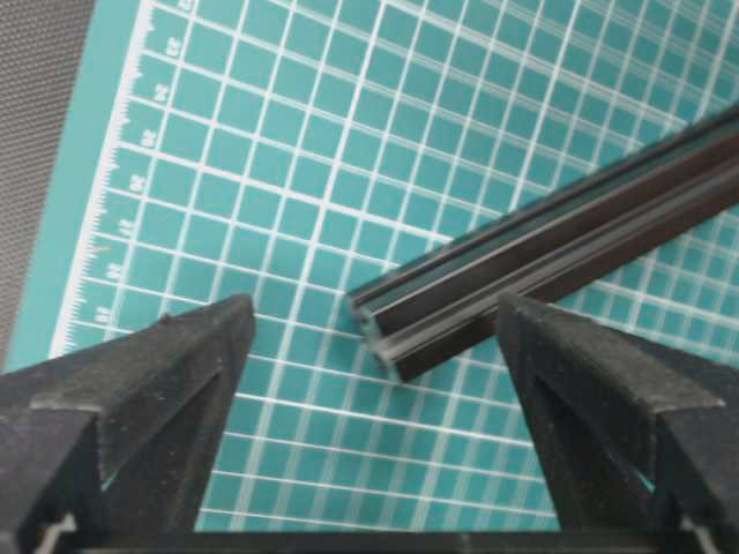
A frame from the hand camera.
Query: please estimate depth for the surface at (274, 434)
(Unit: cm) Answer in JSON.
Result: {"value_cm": 18.9}
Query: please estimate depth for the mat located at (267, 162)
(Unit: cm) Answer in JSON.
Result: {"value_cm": 17.1}
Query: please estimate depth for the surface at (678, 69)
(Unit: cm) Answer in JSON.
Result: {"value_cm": 20.0}
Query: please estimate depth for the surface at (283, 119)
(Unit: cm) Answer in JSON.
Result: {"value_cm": 17.0}
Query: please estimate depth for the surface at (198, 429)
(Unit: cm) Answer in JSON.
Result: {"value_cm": 12.7}
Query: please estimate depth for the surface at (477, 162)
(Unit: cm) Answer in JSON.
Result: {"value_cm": 18.8}
